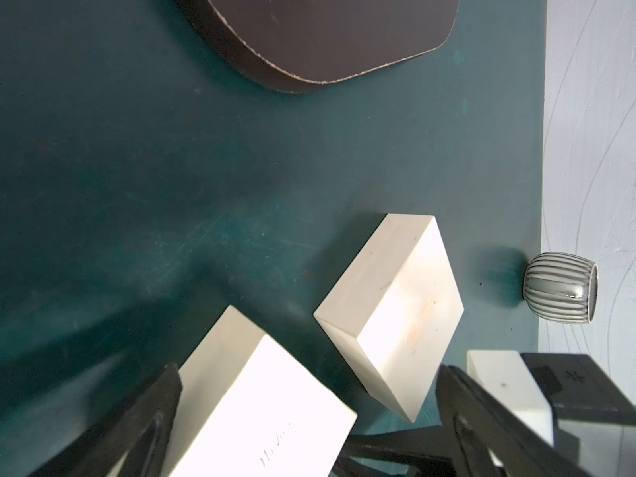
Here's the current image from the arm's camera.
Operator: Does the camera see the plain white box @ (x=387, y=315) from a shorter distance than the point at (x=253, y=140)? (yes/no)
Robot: No.
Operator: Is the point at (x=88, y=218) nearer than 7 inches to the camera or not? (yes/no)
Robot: Yes.
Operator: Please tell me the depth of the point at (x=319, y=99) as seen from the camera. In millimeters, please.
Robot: 148 millimeters.
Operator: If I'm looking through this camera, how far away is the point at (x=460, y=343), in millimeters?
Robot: 307 millimeters.
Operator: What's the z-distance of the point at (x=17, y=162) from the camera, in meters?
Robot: 0.078 meters.
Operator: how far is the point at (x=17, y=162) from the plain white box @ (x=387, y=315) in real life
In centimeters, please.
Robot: 15.8 centimeters.
